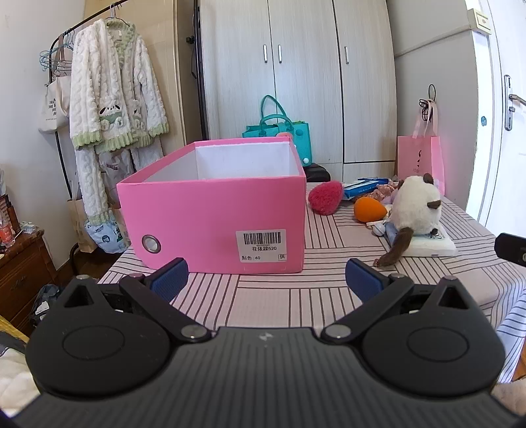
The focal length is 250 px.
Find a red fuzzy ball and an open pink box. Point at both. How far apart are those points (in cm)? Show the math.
Red fuzzy ball: at (325, 198), depth ≈ 38.5 cm
Open pink box: at (214, 217), depth ≈ 23.6 cm
Difference in the image plane ≈ 14.9 cm
Depth difference = 38.5 - 23.6 = 14.9 cm
Straight-line distance = √(difference in the image plane² + depth difference²) = √(14.9² + 14.9²) = 21.1 cm
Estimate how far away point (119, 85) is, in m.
0.871
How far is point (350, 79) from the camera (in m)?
1.130
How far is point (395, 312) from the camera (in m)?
0.073
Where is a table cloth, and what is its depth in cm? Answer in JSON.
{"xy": [296, 296], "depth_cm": 22.8}
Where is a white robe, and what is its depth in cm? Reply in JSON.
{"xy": [112, 89], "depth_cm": 83.2}
